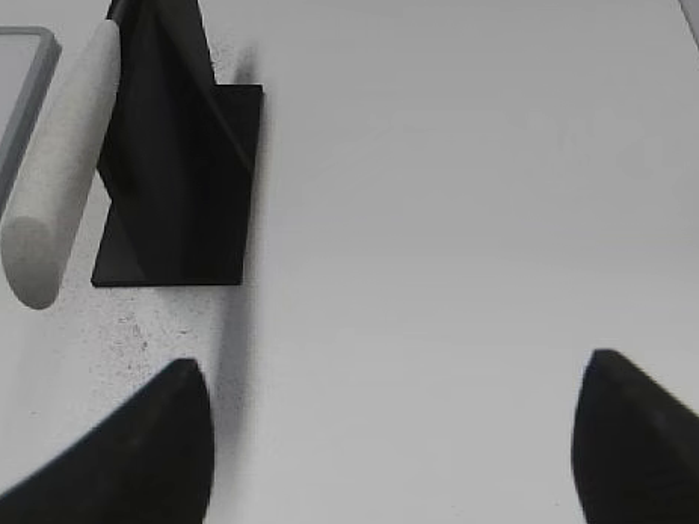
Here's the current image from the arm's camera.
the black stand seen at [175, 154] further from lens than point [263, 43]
No.

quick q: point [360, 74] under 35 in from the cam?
Yes.

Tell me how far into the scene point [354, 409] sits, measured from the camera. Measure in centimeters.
Looks like 36.6 cm.

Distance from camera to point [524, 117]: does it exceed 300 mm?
Yes.

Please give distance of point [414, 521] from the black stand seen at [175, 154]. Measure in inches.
roughly 8.5 in

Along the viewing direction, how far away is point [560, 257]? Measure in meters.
That's 0.415 m.

